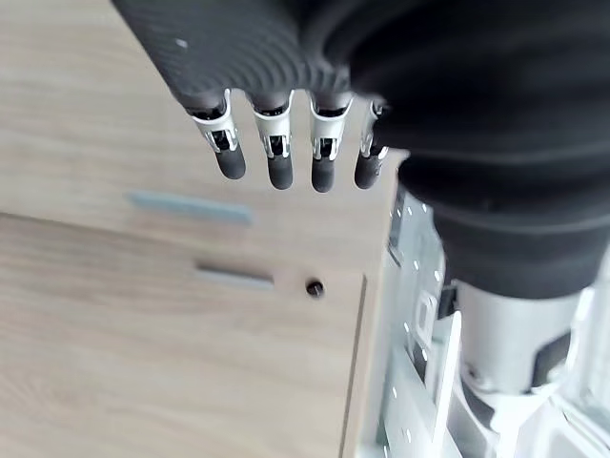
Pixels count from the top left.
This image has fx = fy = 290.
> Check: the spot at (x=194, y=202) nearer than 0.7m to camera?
Yes.
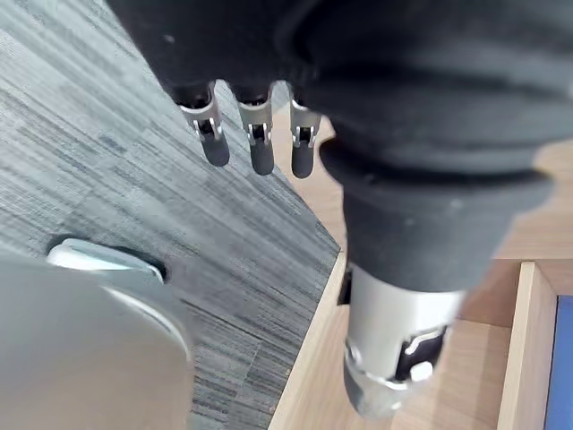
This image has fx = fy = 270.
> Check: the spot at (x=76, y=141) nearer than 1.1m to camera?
Yes.
